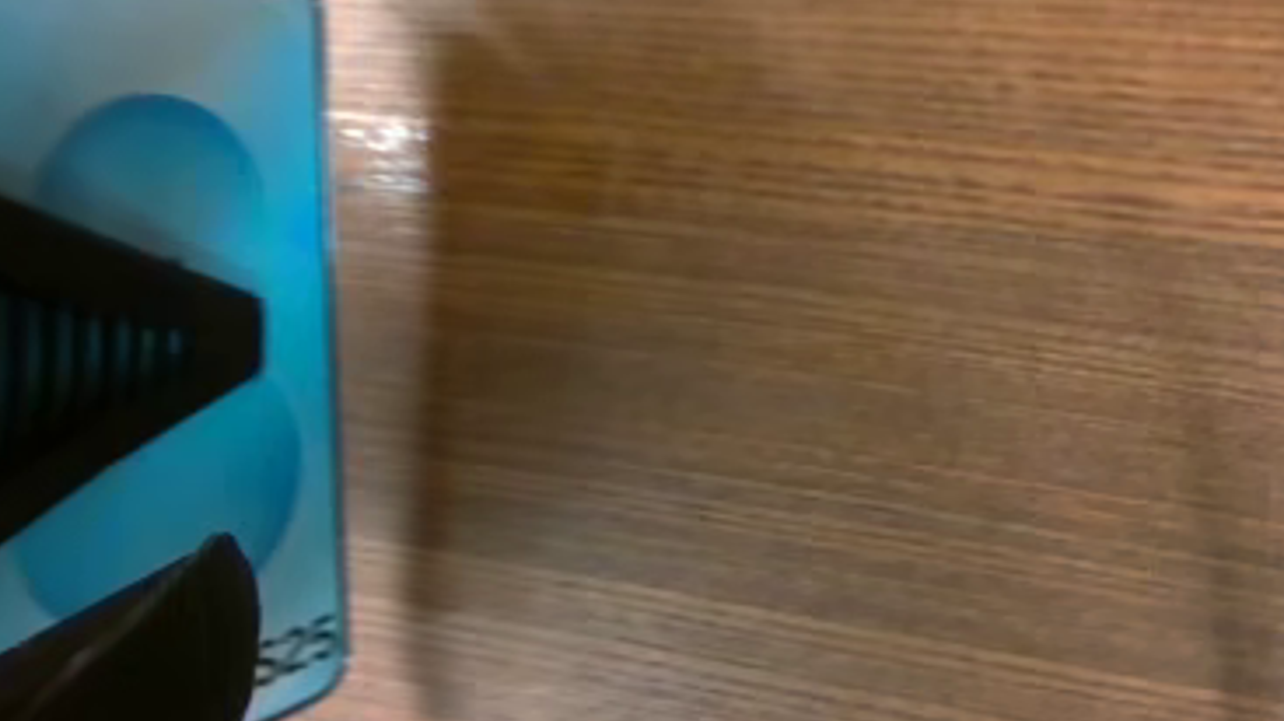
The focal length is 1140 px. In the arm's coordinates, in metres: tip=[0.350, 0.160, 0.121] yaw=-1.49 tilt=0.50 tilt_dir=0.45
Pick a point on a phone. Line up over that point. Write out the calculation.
Phone: pixel (106, 61)
Going straight down, the gripper lands at: (931, 401)
Error right in the image ≈ -0.131 m
Error up in the image ≈ 0.060 m
Image right, in the arm's axes = (cos(yaw), sin(yaw)) = (cos(-1.49), sin(-1.49)) = (0.081, -0.997)
Image up, in the arm's axes = (-sin(yaw), cos(yaw)) = (0.997, 0.081)
Move = error right · image right + error up · image up = -0.131 · (0.081, -0.997) + 0.060 · (0.997, 0.081) = (0.049, 0.135) m
Target = tip + move = (0.350, 0.160) + (0.049, 0.135) = (0.399, 0.295) m
Length of the move = √(0.049² + 0.135²) = 0.144 m
Lined up before moving (within 0.02 m)? 0.144 ≥ 0.02, so no
